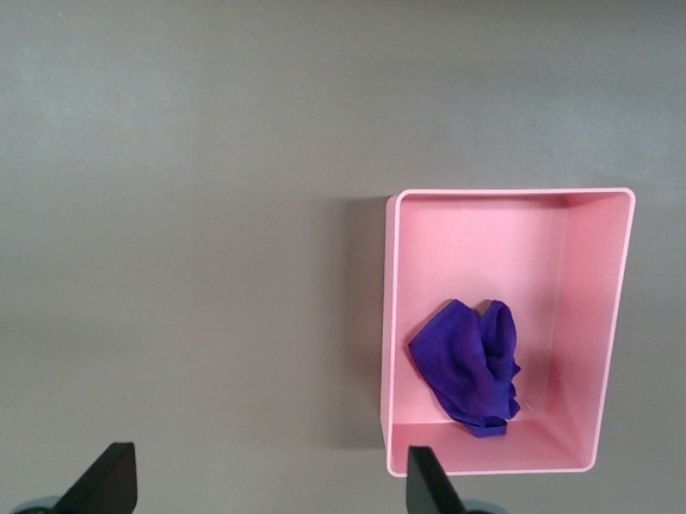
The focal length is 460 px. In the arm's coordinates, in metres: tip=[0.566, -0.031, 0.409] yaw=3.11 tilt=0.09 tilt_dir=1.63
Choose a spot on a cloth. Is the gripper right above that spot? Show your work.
Cloth: at (462, 352)
Spot straight below the gripper: (292, 268)
Error right in the image: about 0.202 m
Error up in the image: about -0.099 m
Image right, in the arm's axes = (cos(yaw), sin(yaw)) = (cos(3.11), sin(3.11)) = (-1.000, 0.032)
Image up, in the arm's axes = (-sin(yaw), cos(yaw)) = (-0.032, -1.000)
Move = error right * image right + error up * image up = 0.202 * (-1.000, 0.032) + (-0.099) * (-0.032, -1.000) = (-0.199, 0.105) m
Target = tip + move = (0.566, -0.031) + (-0.199, 0.105) = (0.367, 0.074) m
Distance to move = sqrt((-0.199)^2 + 0.105^2) = 0.225 m
Lined up (within 0.02 m)? 0.225 >= 0.02, so no
